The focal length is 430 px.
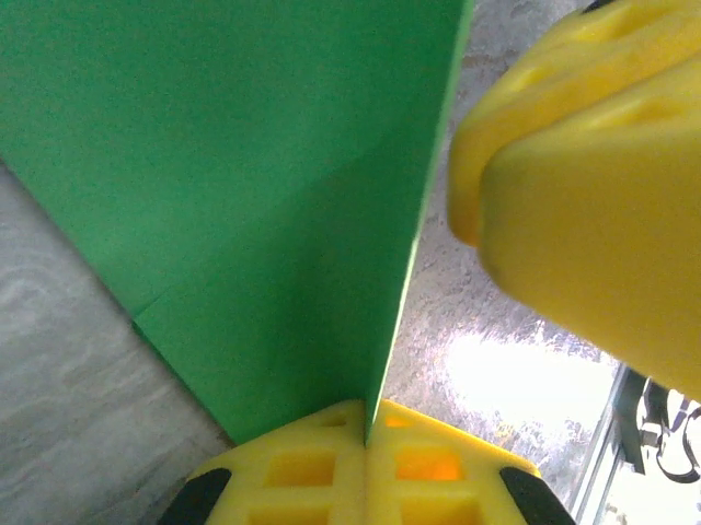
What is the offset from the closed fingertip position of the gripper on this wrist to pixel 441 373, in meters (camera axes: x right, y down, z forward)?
(0.023, -0.004, 0.029)

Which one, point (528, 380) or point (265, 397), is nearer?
point (265, 397)

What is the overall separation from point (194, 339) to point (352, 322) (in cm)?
3.1

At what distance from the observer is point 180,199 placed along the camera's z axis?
0.068m

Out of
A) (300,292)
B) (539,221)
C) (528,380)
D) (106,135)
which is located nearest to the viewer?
(539,221)

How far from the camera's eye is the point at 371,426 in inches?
2.86

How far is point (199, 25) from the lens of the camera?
6.8 centimetres

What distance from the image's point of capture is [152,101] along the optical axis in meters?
0.064

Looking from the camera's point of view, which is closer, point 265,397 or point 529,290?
point 529,290

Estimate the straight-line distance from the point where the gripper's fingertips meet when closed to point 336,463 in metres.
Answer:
0.028

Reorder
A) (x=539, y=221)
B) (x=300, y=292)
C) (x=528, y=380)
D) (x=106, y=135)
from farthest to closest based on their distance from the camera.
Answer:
(x=528, y=380)
(x=300, y=292)
(x=106, y=135)
(x=539, y=221)

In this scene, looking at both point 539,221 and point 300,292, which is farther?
point 300,292

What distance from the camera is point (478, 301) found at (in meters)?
0.133

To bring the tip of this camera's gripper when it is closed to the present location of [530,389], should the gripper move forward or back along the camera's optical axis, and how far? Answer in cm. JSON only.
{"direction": "forward", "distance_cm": 7.1}

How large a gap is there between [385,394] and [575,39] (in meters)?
0.081

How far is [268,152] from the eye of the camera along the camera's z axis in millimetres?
78

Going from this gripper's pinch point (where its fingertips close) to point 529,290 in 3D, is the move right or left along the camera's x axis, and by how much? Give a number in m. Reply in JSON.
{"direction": "right", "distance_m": 0.016}

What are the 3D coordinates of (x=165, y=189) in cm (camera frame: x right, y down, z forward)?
(-2.9, -1.1, 6.6)

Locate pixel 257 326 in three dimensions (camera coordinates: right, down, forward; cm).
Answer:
(-1.8, 1.1, 7.8)

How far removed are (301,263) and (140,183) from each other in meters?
0.031

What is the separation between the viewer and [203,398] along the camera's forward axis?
2.81 inches

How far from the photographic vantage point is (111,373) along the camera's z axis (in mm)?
62

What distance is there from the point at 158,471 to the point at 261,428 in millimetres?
18

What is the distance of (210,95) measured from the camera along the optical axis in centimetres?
7.0

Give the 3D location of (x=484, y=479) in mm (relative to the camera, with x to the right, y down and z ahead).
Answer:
(18, 30, 59)

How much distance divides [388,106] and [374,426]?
0.207ft

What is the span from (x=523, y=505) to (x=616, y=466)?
0.262m
